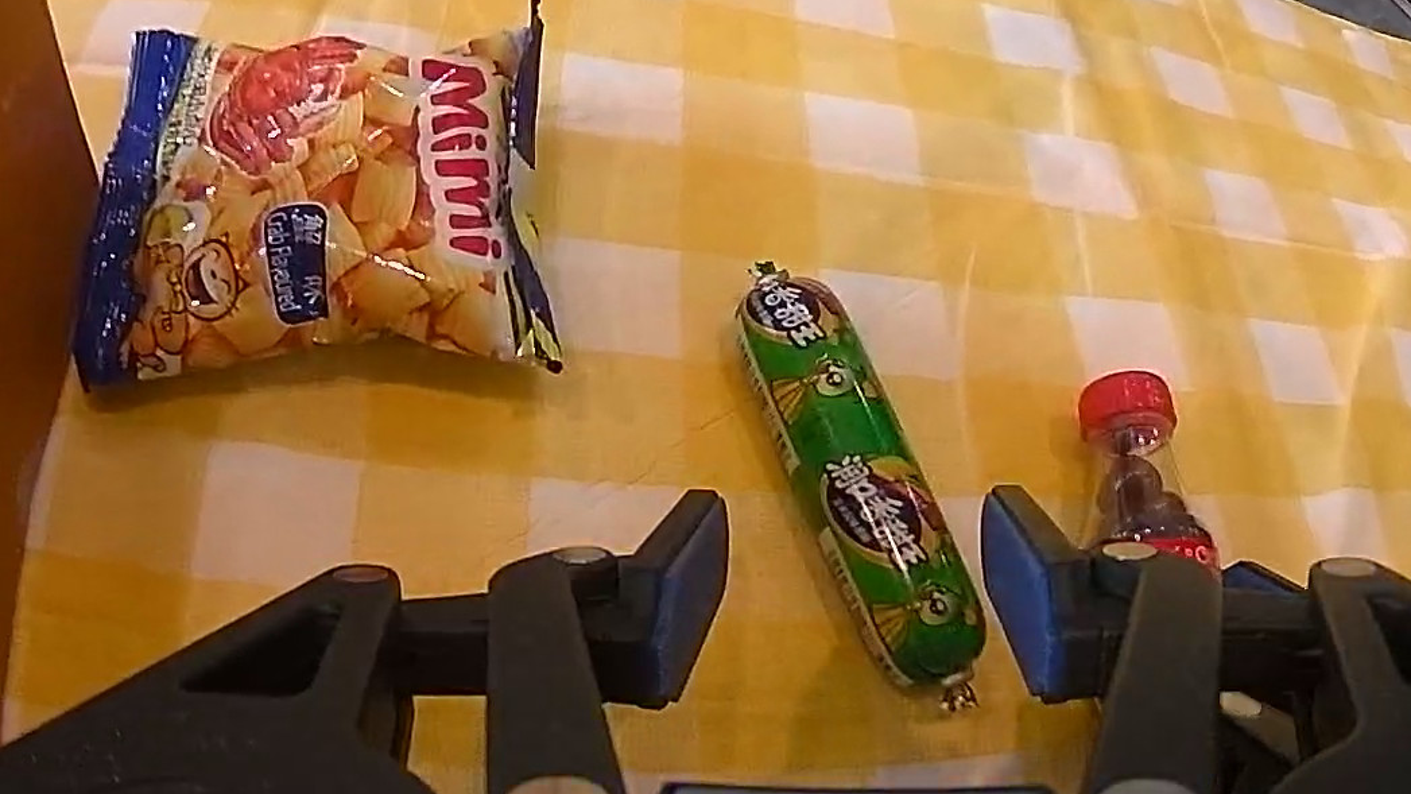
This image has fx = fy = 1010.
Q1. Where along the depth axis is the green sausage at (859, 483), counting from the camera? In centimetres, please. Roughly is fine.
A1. ~17cm.

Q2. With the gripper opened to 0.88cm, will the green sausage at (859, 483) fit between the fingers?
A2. No.

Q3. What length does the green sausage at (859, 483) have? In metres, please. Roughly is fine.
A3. ~0.09m.

